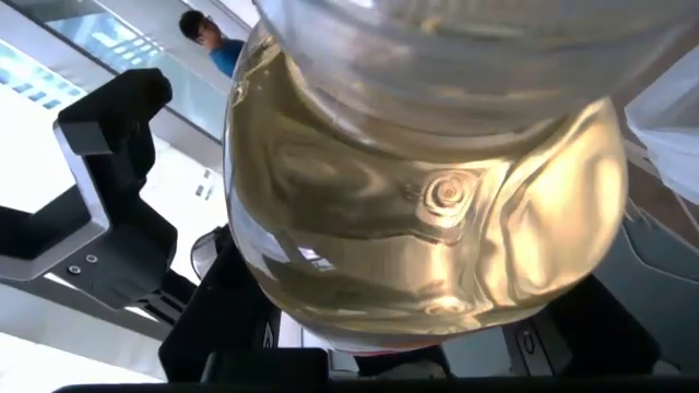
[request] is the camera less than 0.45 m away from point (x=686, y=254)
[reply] no
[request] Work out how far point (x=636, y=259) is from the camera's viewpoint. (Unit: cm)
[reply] 110.3 cm
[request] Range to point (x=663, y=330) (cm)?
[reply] 95.6 cm
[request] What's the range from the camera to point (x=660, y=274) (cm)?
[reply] 103.3 cm
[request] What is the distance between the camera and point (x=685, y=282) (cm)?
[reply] 97.9 cm
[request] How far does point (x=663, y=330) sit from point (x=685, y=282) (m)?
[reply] 0.154 m
